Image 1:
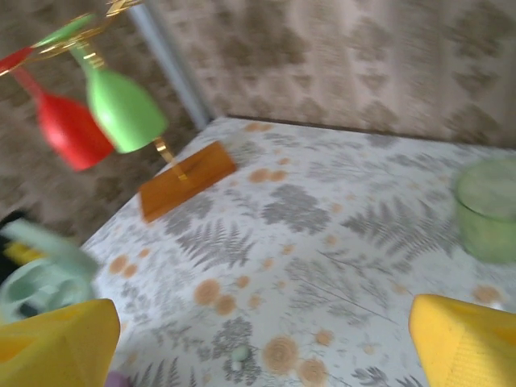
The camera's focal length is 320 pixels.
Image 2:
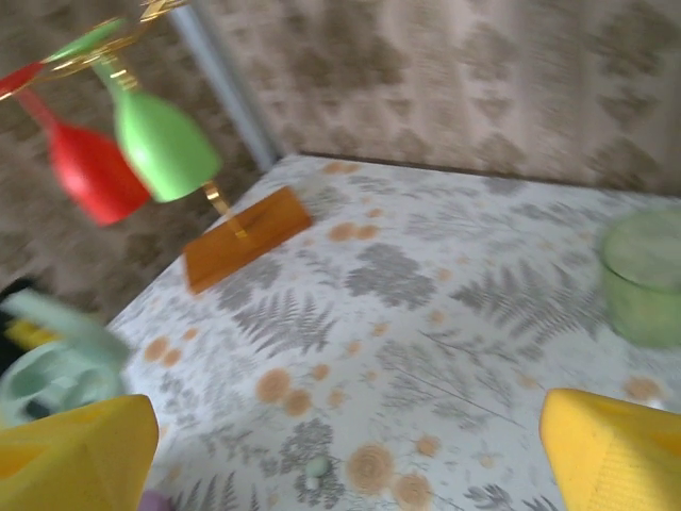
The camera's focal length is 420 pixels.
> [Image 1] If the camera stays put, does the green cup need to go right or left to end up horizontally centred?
Left.
